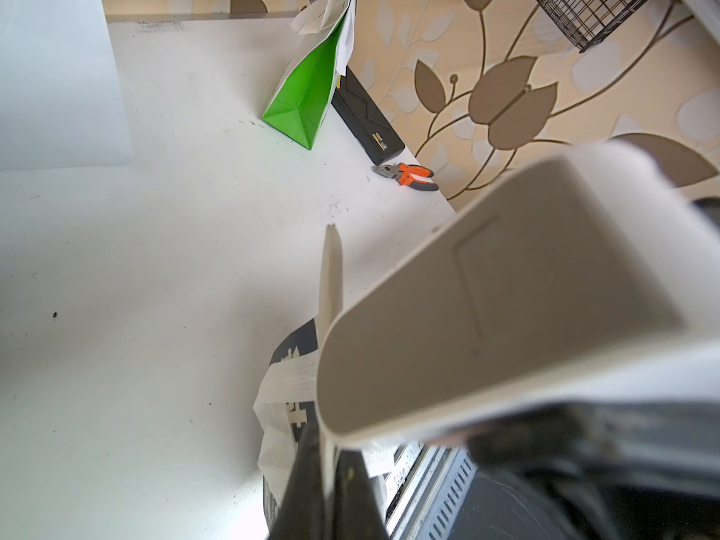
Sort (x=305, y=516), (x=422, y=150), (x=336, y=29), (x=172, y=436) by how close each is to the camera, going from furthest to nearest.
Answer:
(x=422, y=150) > (x=336, y=29) > (x=172, y=436) > (x=305, y=516)

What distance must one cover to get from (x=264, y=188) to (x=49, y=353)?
30.8cm

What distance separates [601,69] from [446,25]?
0.917ft

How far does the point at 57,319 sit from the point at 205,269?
0.479 feet

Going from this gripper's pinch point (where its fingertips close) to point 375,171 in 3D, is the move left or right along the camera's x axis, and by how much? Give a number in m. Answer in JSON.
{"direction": "right", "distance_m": 0.036}

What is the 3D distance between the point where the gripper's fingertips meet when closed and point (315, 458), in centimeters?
2.0

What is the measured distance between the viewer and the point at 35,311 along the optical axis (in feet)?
0.848

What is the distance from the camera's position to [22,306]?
0.834 ft

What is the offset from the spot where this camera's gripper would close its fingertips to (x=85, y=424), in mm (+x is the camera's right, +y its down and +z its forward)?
(-242, 82, 156)

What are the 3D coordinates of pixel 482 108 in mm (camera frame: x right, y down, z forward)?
(246, -309, 644)

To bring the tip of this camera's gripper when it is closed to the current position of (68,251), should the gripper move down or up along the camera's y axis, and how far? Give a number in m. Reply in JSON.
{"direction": "up", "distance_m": 0.069}

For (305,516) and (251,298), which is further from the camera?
(251,298)

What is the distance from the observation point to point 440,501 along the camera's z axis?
16.03 inches

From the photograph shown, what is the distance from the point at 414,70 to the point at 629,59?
36.0 cm

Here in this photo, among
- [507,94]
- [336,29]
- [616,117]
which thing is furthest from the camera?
[507,94]

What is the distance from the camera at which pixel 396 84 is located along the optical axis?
28.43 inches

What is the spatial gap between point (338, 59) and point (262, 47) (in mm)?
247

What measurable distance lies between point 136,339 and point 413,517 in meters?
0.380

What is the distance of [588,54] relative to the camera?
52.5 centimetres

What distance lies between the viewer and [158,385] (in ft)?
0.956

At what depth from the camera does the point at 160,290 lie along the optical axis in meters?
0.323

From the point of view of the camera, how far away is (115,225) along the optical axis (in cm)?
32.0

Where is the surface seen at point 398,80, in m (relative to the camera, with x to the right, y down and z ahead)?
(0.087, -0.413, 0.715)

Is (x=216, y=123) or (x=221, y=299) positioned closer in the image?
(x=221, y=299)

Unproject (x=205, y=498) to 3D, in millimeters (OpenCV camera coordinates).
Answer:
(-152, 209, 281)

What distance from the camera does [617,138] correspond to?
1.809 ft

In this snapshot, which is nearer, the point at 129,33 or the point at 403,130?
the point at 129,33
